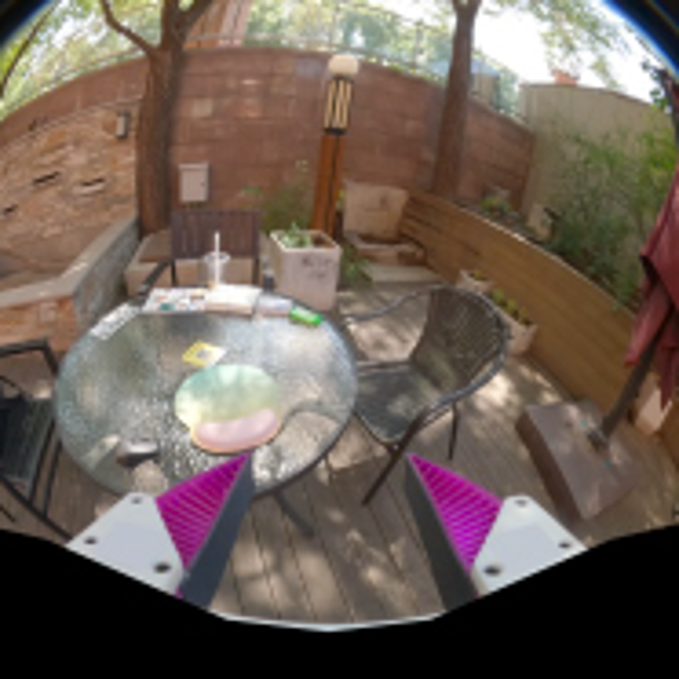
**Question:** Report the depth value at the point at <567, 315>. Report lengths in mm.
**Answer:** 2063 millimetres.

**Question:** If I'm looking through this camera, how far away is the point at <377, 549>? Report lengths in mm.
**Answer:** 1048 millimetres.

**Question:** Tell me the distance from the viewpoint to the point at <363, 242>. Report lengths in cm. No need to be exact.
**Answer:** 369 centimetres.

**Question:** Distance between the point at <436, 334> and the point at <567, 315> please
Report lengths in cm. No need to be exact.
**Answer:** 161 centimetres.

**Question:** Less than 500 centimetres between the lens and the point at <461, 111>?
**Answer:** Yes.

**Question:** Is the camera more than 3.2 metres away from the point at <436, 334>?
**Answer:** No.

